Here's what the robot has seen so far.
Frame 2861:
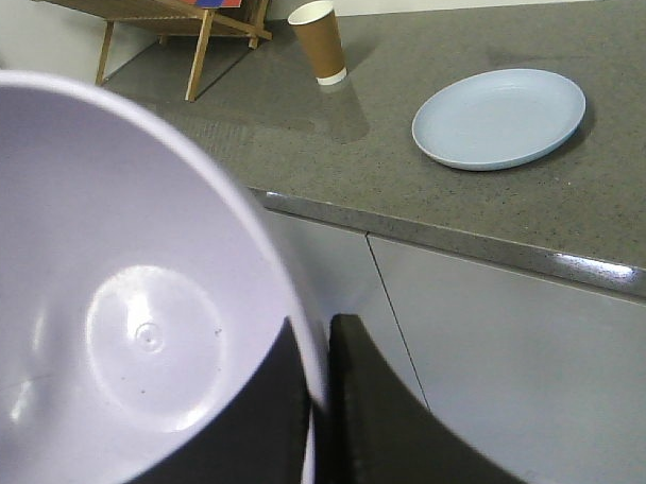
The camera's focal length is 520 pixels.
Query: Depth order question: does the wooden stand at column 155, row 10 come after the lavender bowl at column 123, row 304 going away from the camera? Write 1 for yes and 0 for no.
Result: 1
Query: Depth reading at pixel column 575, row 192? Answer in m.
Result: about 0.603 m
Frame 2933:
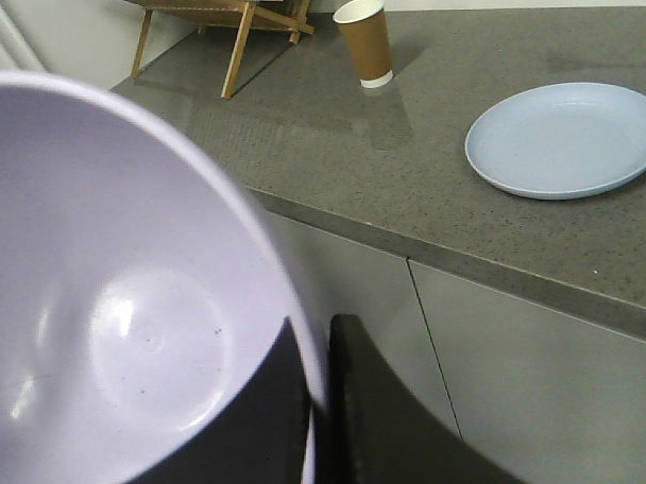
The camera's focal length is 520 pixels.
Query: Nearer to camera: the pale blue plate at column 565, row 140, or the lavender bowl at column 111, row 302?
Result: the lavender bowl
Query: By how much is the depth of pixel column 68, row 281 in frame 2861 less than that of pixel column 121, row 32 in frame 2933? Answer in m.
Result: 1.176 m
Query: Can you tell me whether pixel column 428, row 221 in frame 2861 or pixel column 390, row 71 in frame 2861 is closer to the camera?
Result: pixel column 428, row 221 in frame 2861
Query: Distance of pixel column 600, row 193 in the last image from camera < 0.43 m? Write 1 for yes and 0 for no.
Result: 0
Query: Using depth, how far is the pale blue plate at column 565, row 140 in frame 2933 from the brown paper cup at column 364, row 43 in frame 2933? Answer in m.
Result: about 0.375 m
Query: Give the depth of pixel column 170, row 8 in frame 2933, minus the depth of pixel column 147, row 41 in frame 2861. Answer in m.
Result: -0.336 m
